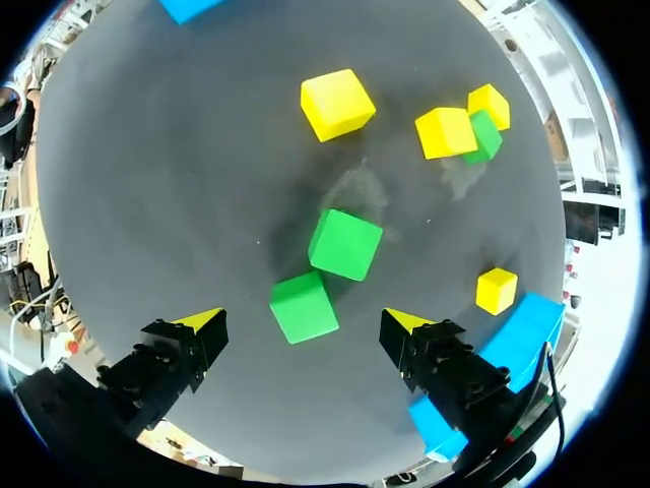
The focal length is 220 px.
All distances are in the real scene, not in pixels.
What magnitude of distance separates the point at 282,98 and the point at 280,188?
0.06 m

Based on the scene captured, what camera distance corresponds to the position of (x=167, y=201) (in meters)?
0.12

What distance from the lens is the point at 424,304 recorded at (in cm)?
14.1

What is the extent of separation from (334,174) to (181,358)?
0.12 m

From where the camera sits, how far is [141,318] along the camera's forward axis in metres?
0.13

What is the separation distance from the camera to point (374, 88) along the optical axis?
115mm

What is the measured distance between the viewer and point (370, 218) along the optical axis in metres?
0.13

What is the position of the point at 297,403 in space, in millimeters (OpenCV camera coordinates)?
(-14, 153, 154)

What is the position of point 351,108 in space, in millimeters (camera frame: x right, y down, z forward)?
(20, -65, 92)

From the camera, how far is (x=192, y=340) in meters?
0.07

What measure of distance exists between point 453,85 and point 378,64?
0.07m

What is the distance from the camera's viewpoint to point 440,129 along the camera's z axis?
10.0 centimetres

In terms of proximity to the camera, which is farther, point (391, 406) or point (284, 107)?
point (391, 406)

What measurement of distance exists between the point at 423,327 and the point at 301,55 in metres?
0.17

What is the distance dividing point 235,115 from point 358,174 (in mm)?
87

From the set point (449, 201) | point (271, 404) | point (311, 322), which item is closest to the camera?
point (311, 322)

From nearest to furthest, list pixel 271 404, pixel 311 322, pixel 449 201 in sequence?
pixel 311 322
pixel 449 201
pixel 271 404

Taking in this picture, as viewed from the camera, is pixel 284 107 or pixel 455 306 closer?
pixel 284 107

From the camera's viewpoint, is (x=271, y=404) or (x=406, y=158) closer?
(x=406, y=158)

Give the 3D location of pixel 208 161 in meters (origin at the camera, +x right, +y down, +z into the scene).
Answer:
(-0.065, -0.048, 0.118)

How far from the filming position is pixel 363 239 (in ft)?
0.33

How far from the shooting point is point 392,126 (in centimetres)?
12.0

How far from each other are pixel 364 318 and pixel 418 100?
16.2 cm
